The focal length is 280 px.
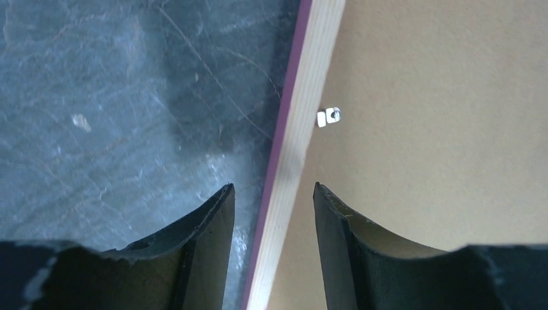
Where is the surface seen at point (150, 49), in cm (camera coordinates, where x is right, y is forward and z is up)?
(-6.3, 13.6, 5.2)

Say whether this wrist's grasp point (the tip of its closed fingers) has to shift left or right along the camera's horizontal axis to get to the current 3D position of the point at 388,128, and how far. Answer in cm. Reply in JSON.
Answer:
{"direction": "right", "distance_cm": 7.0}

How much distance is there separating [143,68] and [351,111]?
0.374ft

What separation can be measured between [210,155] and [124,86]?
0.058 m

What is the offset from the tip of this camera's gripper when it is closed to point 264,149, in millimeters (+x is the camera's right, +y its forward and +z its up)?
(-7, 24, 22)

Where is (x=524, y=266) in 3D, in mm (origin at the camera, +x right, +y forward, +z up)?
(28, 32, -13)

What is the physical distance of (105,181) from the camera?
162 mm

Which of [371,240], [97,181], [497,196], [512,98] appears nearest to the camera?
[371,240]

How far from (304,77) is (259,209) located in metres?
0.096

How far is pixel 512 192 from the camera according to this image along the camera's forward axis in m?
0.230

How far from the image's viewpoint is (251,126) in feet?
0.540

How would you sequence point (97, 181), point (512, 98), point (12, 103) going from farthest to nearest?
point (512, 98)
point (97, 181)
point (12, 103)

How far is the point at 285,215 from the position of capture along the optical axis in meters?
0.181

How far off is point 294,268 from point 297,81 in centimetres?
14.6

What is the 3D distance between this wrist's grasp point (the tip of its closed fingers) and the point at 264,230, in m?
0.047

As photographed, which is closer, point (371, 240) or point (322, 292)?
point (371, 240)

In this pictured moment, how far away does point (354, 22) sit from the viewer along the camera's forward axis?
142 mm

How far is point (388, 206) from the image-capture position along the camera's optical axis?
211 mm

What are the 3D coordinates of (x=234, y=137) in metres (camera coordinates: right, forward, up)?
(-0.026, 0.166, 0.011)

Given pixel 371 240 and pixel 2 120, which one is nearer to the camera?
pixel 371 240

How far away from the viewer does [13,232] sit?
16.6cm

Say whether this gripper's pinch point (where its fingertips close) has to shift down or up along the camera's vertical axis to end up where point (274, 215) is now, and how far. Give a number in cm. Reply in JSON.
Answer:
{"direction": "down", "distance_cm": 2.0}

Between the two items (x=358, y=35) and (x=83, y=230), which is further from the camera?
(x=83, y=230)

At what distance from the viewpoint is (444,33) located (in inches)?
6.07

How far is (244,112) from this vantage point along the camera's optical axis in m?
0.160

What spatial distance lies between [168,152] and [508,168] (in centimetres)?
24.9

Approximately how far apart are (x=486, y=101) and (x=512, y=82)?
0.018 meters
